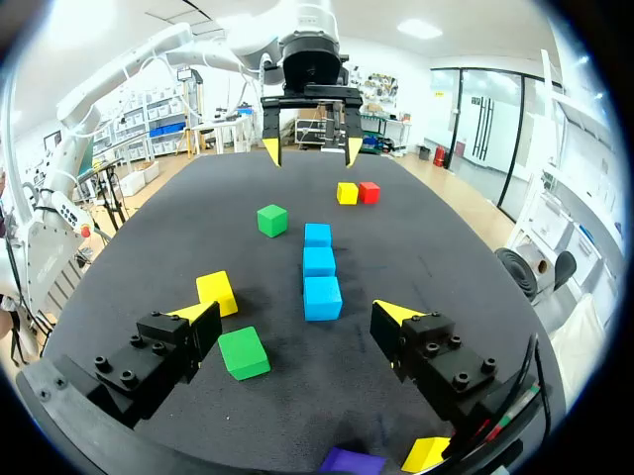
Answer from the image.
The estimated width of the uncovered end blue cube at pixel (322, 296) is 3.1 cm.
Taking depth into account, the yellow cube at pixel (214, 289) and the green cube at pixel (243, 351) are 6.4 cm apart.
